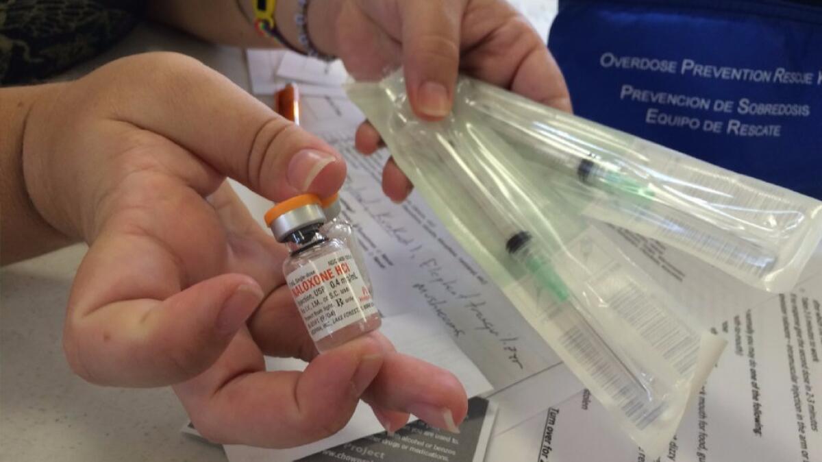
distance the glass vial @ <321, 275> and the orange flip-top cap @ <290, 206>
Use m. roughly 0.021 metres
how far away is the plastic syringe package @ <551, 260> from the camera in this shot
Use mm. About 252 millimetres.
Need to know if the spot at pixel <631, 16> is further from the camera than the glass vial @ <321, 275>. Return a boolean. True
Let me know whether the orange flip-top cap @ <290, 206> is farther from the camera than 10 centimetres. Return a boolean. True
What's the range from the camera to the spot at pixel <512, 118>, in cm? 29.9 centimetres.
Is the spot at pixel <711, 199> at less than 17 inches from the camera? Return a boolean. True
